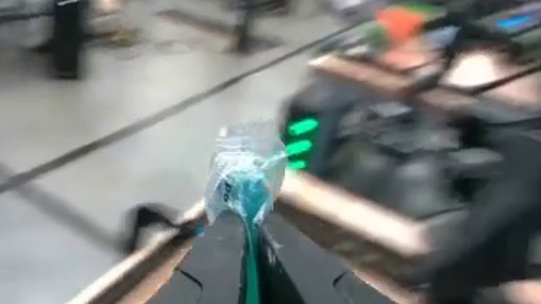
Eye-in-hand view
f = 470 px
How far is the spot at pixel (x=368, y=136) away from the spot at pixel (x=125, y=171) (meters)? Best guess: 1.372 meters.
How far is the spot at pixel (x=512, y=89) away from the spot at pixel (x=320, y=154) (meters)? Best guess: 0.720 meters.
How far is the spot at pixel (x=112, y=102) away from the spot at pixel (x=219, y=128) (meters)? Best guess: 0.777 meters.
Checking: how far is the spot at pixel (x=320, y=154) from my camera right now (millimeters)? Roughly 1875 millimeters from the viewpoint.
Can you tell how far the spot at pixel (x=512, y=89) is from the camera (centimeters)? That's 181.7 centimeters.
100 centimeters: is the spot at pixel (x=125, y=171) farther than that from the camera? Yes
